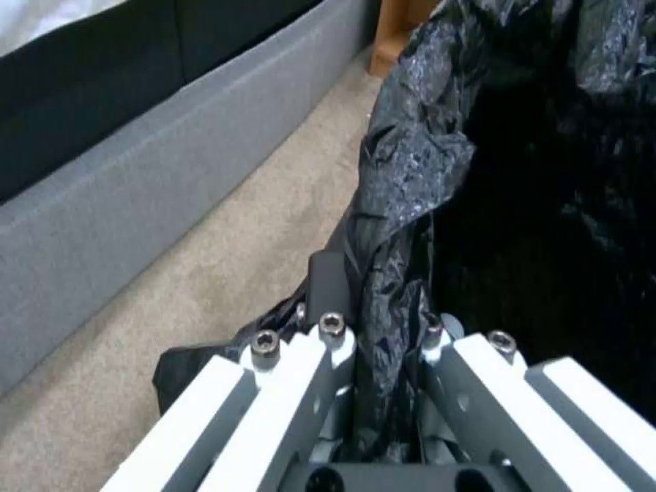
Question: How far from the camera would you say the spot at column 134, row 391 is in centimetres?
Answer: 44.9

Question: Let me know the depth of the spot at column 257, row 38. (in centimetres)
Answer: 64.2

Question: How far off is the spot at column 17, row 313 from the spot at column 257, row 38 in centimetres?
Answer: 49.8

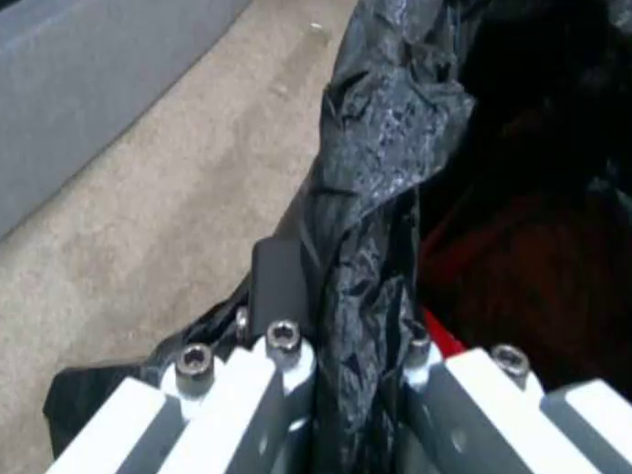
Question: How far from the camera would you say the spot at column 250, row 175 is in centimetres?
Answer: 64.0

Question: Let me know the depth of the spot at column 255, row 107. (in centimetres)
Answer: 72.7

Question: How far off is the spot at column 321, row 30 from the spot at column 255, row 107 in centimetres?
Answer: 25.0

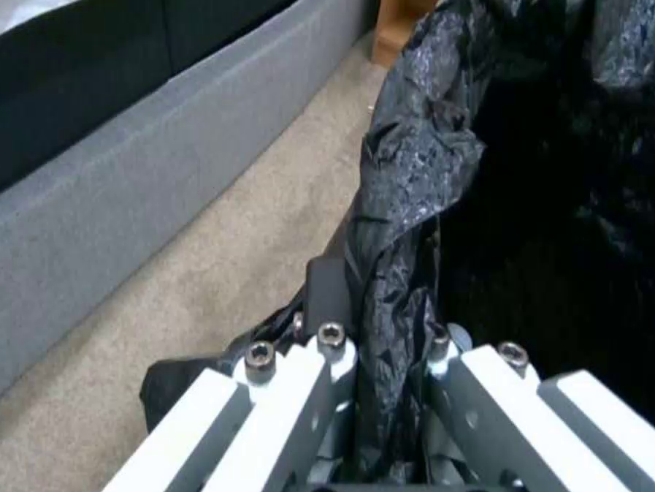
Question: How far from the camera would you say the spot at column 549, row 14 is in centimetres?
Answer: 15.4

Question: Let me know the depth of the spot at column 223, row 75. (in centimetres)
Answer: 57.5

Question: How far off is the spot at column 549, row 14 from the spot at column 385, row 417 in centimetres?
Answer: 14.9

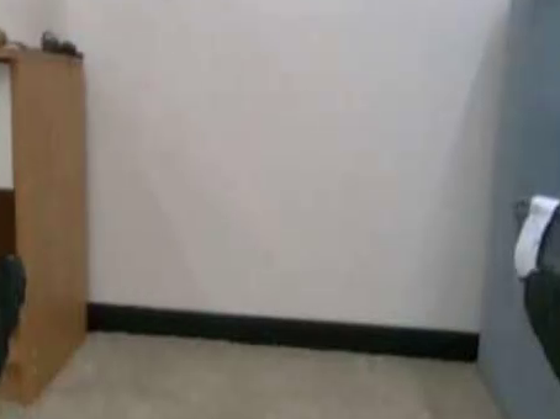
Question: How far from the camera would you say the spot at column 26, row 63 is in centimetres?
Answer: 93.1

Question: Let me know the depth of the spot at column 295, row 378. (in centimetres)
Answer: 113.1

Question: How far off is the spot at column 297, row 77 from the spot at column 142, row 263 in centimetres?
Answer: 43.3

